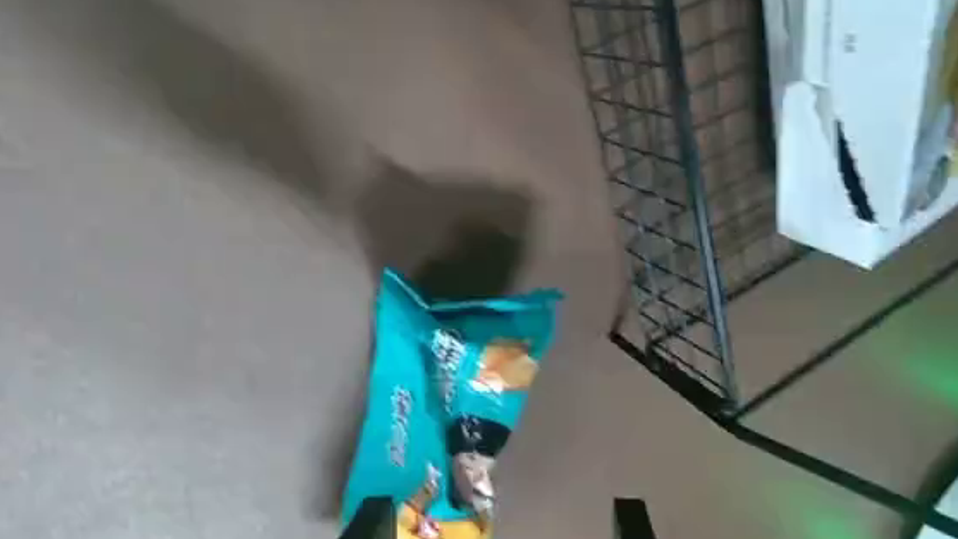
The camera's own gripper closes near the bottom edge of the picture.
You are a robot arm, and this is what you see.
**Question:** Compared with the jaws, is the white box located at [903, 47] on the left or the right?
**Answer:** Right

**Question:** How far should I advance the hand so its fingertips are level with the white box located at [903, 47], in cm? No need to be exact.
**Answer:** 4 cm

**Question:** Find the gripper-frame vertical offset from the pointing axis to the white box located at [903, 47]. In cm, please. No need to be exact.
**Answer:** Up: 12 cm

